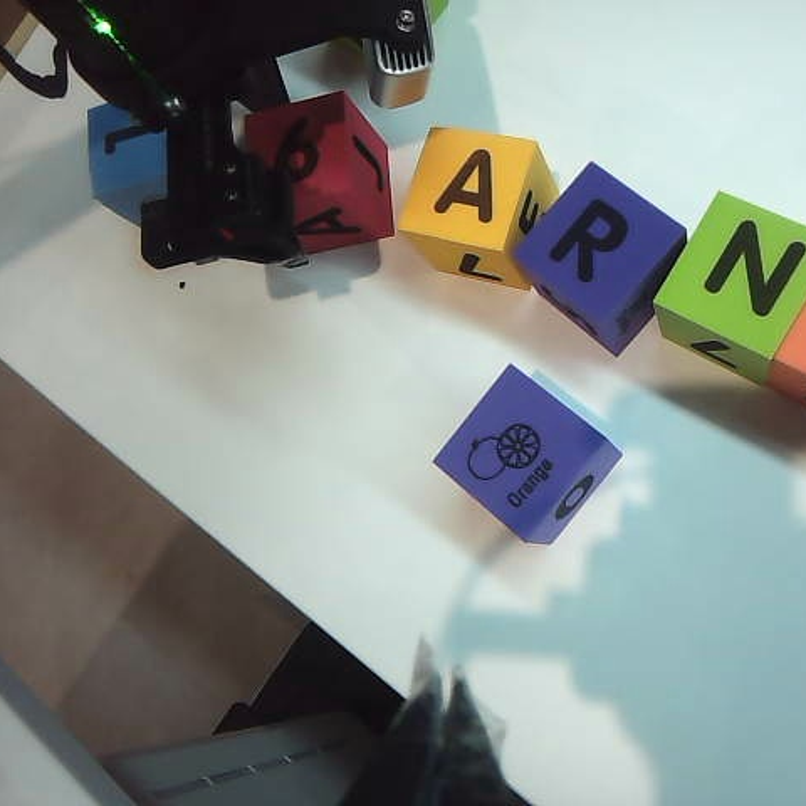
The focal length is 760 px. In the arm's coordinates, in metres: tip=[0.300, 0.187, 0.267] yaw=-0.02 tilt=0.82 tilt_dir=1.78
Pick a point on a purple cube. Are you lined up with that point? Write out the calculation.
Purple cube: pixel (603, 247)
Where the gripper would land if it went straight down: (639, 625)
Offset right in the picture ≈ -0.006 m
Offset up in the picture ≈ 0.150 m
Picture right, in the arm's axes = (cos(yaw), sin(yaw)) = (cos(-0.02), sin(-0.02)) = (1.000, -0.020)
Picture up, in the arm's axes = (-sin(yaw), cos(yaw)) = (0.020, 1.000)
Move = offset right × picture right + offset up × picture up = -0.006 × (1.000, -0.020) + 0.150 × (0.020, 1.000) = (-0.003, 0.150) m
Goal = tip + move = (0.300, 0.187) + (-0.003, 0.150) = (0.297, 0.337) m
Length of the move = √((-0.003)² + 0.150²) = 0.150 m
Lined up (within 0.02 m)? 0.150 ≥ 0.02, so no
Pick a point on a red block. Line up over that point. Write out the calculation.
Red block: pixel (334, 158)
Where the gripper would land if it went straight down: (639, 625)
Offset right in the picture ≈ -0.130 m
Offset up in the picture ≈ 0.204 m
Picture right, in the arm's axes = (cos(yaw), sin(yaw)) = (cos(-0.02), sin(-0.02)) = (1.000, -0.020)
Picture up, in the arm's axes = (-sin(yaw), cos(yaw)) = (0.020, 1.000)
Move = offset right × picture right + offset up × picture up = -0.130 × (1.000, -0.020) + 0.204 × (0.020, 1.000) = (-0.126, 0.207) m
Goal = tip + move = (0.300, 0.187) + (-0.126, 0.207) = (0.174, 0.394) m
Length of the move = √((-0.126)² + 0.207²) = 0.242 m
Lined up already (within 0.02 m)? 0.242 ≥ 0.02, so no
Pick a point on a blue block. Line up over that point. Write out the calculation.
Blue block: pixel (126, 158)
Where the gripper would land if it went straight down: (639, 625)
Offset right in the picture ≈ -0.246 m
Offset up in the picture ≈ 0.220 m
Picture right, in the arm's axes = (cos(yaw), sin(yaw)) = (cos(-0.02), sin(-0.02)) = (1.000, -0.020)
Picture up, in the arm's axes = (-sin(yaw), cos(yaw)) = (0.020, 1.000)
Move = offset right × picture right + offset up × picture up = -0.246 × (1.000, -0.020) + 0.220 × (0.020, 1.000) = (-0.242, 0.225) m
Goal = tip + move = (0.300, 0.187) + (-0.242, 0.225) = (0.058, 0.412) m
Length of the move = √((-0.242)² + 0.225²) = 0.330 m
Lined up already (within 0.02 m)? 0.330 ≥ 0.02, so no
